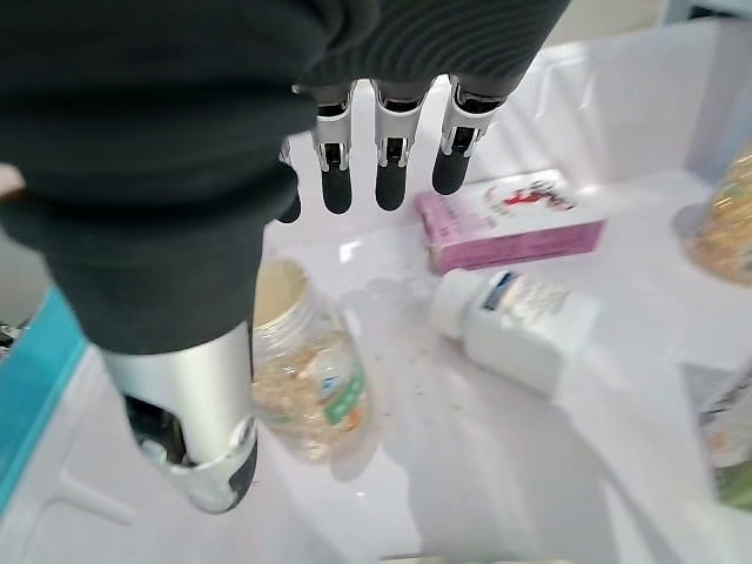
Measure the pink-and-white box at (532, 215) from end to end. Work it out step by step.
Physical size ~ 10.9 cm
Edge pixels: (426, 232), (592, 207)
Size in pixels = sqrt((592 - 426)**2 + (232 - 207)**2) = 168 px
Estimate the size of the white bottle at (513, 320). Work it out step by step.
Physical size ~ 7.1 cm
Edge pixels: (439, 285), (579, 351)
Size in pixels = sqrt((579 - 439)**2 + (351 - 285)**2) = 155 px
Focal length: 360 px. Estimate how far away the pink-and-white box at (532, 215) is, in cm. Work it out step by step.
Depth = focal length * physical size / size in pixels = 360 * 10.9 / 168 = 23.4 cm
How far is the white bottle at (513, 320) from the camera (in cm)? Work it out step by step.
Depth = focal length * physical size / size in pixels = 360 * 7.1 / 155 = 16.5 cm
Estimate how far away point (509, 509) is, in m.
0.14
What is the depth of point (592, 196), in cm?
27.3
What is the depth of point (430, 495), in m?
0.15
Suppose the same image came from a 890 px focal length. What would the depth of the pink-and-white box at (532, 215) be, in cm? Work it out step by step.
Depth = focal length * physical size / size in pixels = 890 * 10.9 / 168 = 57.7 cm
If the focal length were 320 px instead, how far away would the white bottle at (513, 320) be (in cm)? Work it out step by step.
Depth = focal length * physical size / size in pixels = 320 * 7.1 / 155 = 14.7 cm
